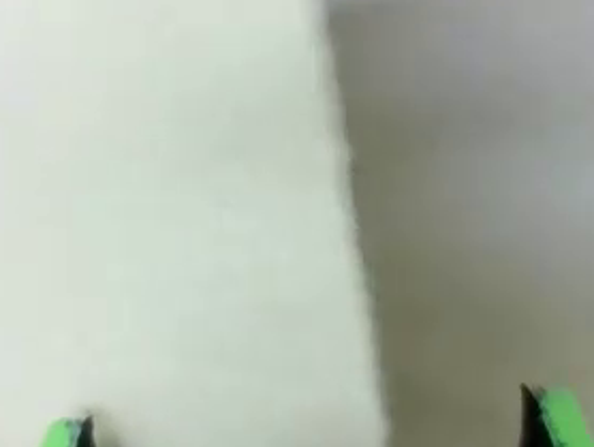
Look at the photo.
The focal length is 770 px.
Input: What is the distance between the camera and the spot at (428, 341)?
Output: About 26.2 cm
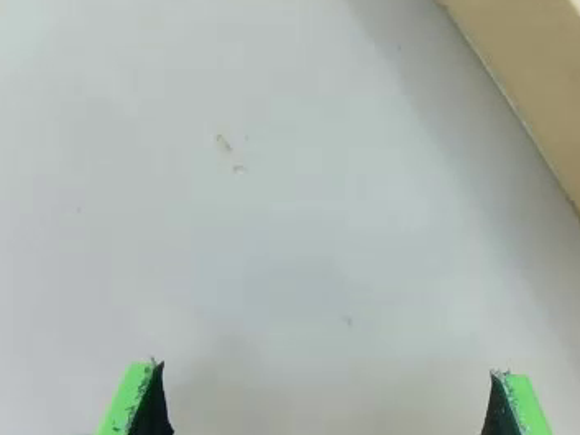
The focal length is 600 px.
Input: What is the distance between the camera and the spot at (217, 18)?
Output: About 26.3 cm
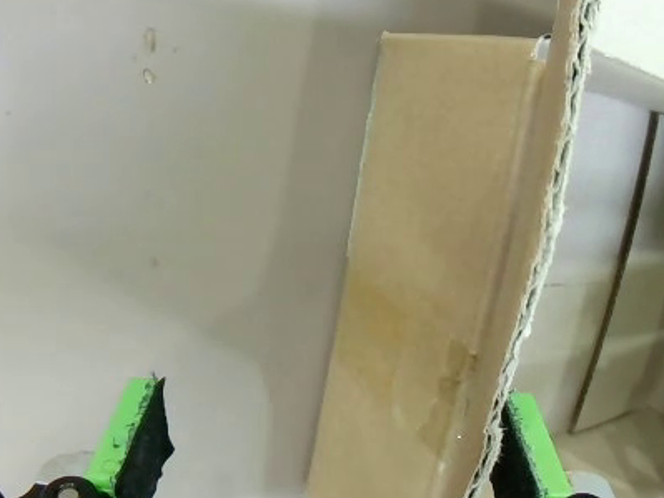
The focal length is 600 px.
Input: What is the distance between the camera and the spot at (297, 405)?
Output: About 31.0 cm
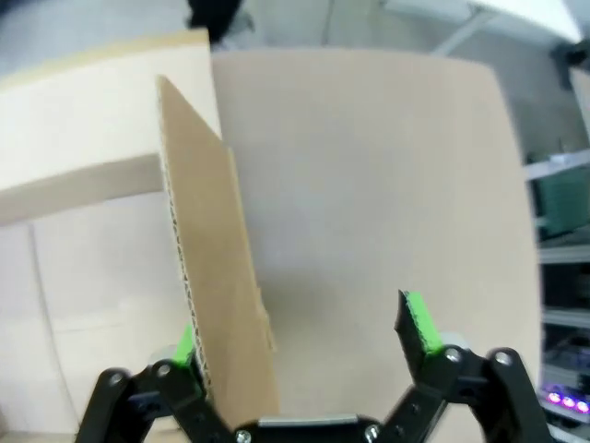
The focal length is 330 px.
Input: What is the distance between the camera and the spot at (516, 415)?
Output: About 6.6 cm
